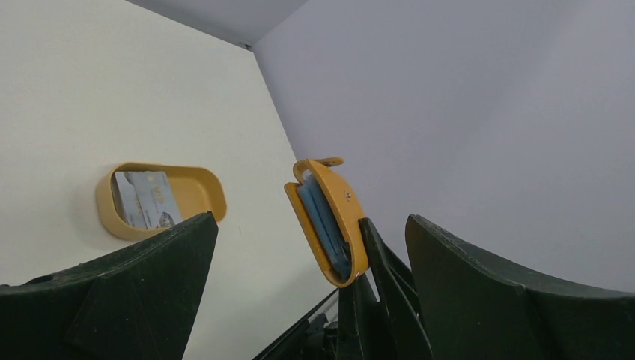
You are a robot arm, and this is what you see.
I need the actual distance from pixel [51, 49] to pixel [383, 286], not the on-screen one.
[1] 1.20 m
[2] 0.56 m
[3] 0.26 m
[2] 0.56 m
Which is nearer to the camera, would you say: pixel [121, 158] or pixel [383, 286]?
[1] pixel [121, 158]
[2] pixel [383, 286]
[2] pixel [383, 286]
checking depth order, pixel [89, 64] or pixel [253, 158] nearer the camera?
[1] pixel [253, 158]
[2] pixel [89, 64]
[2] pixel [89, 64]
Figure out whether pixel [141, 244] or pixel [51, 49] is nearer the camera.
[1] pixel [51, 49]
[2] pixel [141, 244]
[2] pixel [141, 244]
